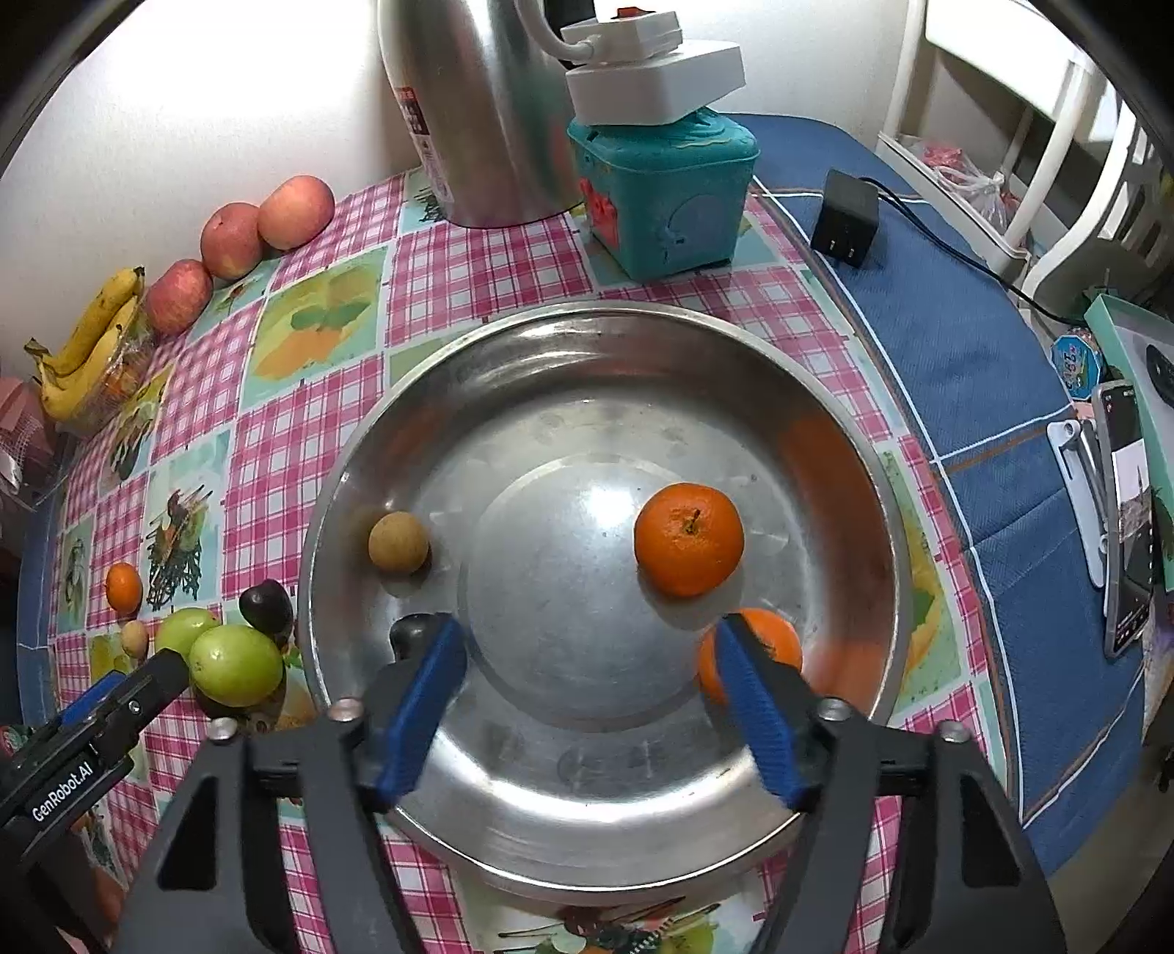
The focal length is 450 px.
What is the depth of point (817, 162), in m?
0.272
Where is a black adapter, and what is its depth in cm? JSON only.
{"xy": [850, 213], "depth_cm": 19.1}
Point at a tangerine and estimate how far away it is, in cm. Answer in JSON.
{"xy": [690, 541], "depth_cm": 14.4}
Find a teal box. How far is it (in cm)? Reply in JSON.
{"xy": [662, 190], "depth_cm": 16.5}
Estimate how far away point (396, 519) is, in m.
0.172
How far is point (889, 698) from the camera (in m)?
0.118
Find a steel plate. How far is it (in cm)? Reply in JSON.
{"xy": [580, 773], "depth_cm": 15.2}
